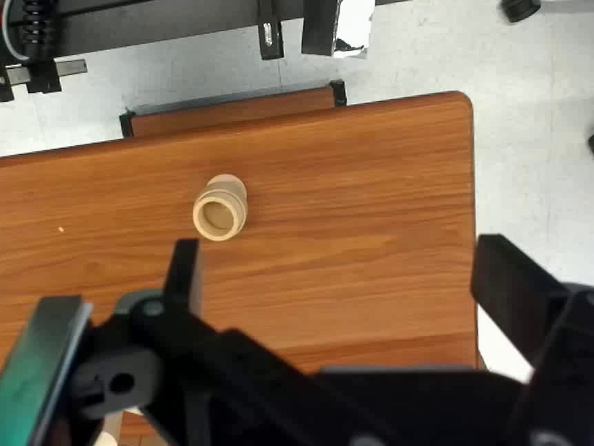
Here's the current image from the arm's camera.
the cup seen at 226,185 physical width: 46 mm
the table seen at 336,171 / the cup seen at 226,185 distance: 106 mm
